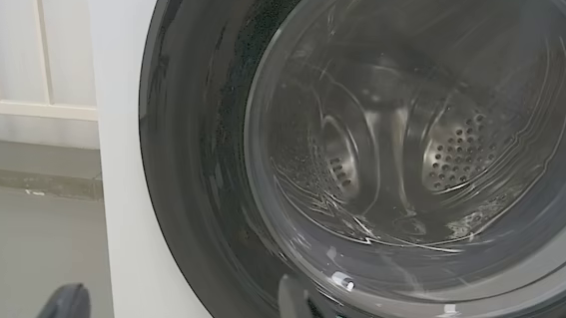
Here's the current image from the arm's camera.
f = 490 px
Q: What's the depth to the spot at pixel x=172, y=114 (cm)?
A: 39.5 cm
Q: Identify whichever of the spot at pixel x=81, y=267 and the spot at pixel x=175, y=12 lies farther from the camera.
A: The spot at pixel x=81, y=267
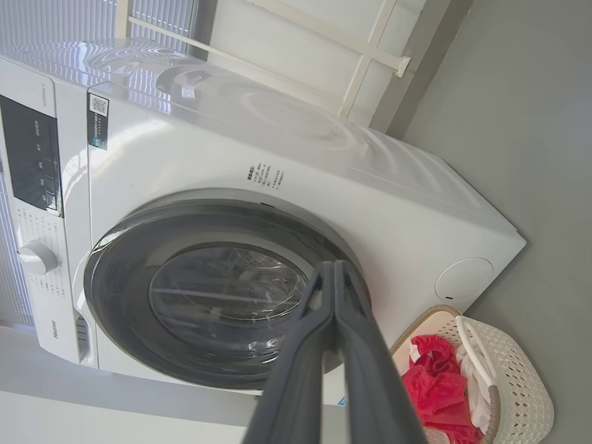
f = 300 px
Q: What's the depth to the door seen at x=114, y=296 (cm)?
A: 48.5 cm
Q: Identify whichever of the spot at pixel x=101, y=312 and the spot at pixel x=414, y=126 lies farther from the camera.
A: The spot at pixel x=414, y=126
